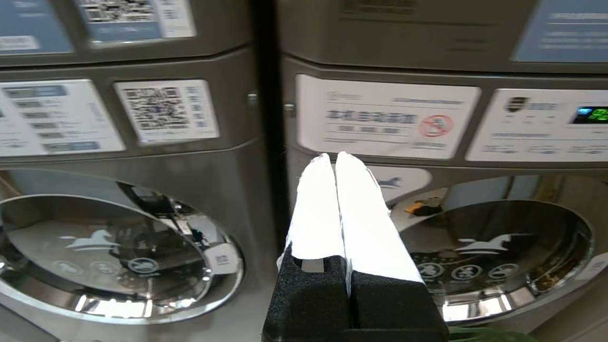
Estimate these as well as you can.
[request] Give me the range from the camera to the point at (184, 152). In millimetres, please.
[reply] The point at (184, 152) sits about 453 mm away.
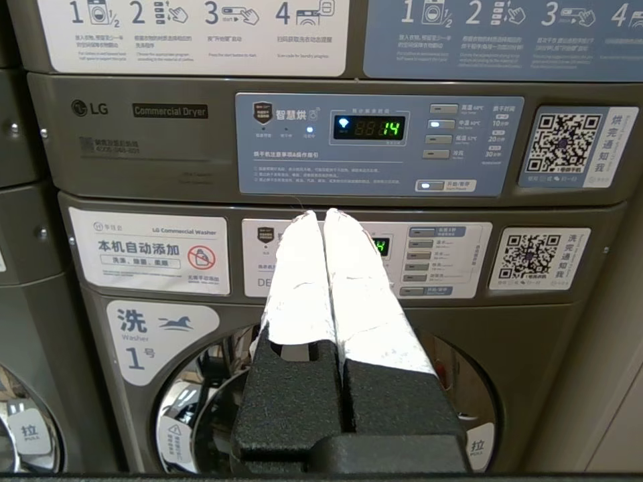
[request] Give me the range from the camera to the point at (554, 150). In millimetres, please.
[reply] The point at (554, 150) sits about 461 mm away.
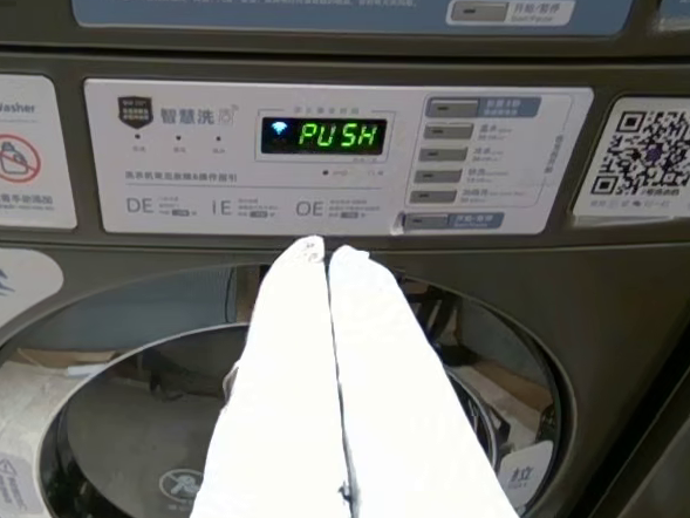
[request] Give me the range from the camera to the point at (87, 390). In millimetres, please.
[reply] The point at (87, 390) sits about 590 mm away.
